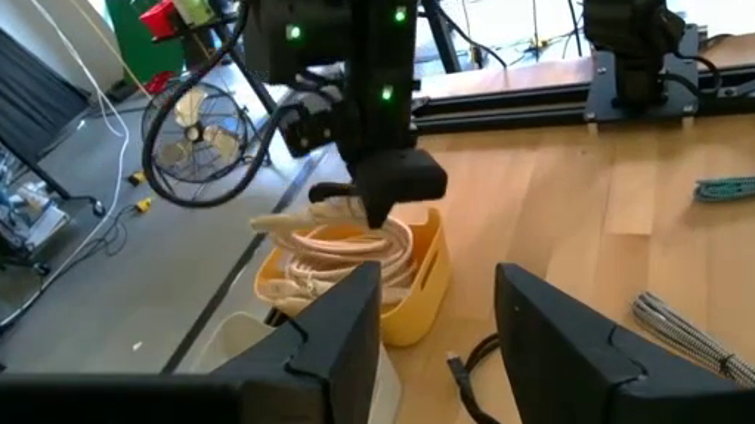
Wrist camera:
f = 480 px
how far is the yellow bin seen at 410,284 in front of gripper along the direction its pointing The yellow bin seen at 410,284 is 32.5 centimeters ahead.
